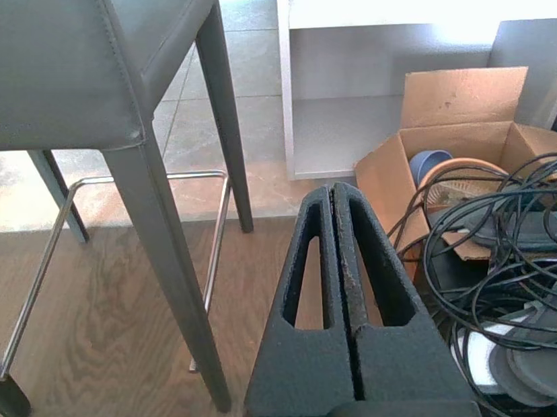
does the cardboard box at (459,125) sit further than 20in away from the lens Yes.
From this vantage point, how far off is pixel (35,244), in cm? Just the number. 106.2
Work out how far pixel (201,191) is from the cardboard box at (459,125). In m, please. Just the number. 0.656
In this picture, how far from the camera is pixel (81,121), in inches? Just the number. 14.2
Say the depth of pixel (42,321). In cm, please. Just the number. 89.9
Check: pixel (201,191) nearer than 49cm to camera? No.
